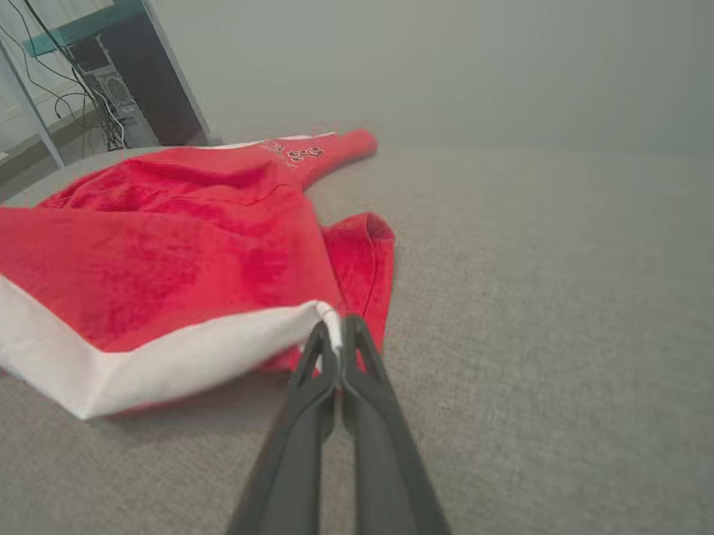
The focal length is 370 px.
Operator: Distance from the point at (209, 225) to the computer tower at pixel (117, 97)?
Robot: 118.5 centimetres
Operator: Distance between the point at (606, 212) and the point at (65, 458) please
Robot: 30.0 centimetres
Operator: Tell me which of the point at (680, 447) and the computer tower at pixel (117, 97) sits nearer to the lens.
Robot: The point at (680, 447)
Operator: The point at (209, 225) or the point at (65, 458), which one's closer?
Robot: The point at (65, 458)
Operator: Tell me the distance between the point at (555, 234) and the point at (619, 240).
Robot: 2.8 centimetres
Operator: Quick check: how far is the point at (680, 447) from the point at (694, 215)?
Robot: 13.4 centimetres
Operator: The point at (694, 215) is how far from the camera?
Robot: 19.1 centimetres
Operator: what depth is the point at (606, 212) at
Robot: 20.5 centimetres
